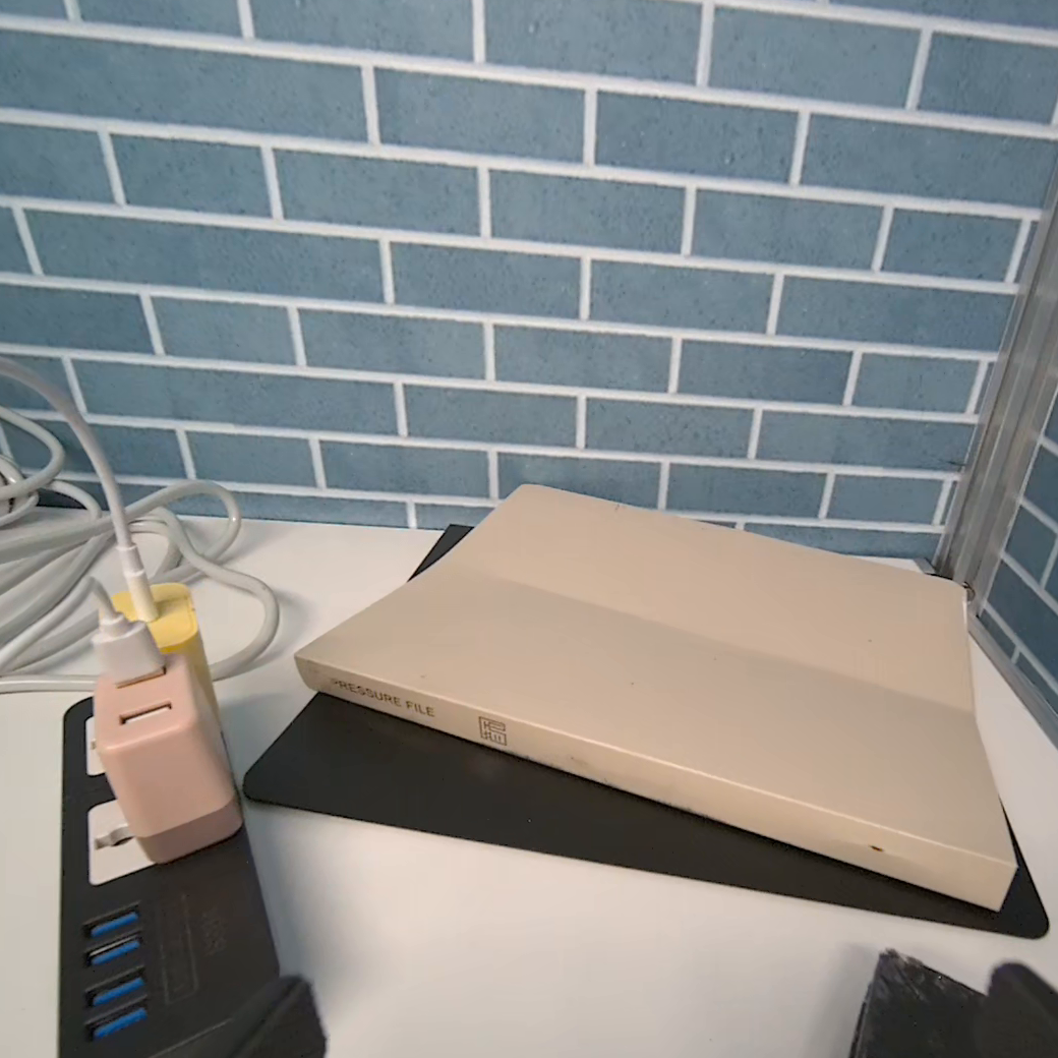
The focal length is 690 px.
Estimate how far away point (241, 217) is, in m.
0.43
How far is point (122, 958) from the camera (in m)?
0.19
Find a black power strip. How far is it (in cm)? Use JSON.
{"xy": [166, 936], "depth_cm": 19.3}
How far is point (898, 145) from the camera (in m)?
0.42
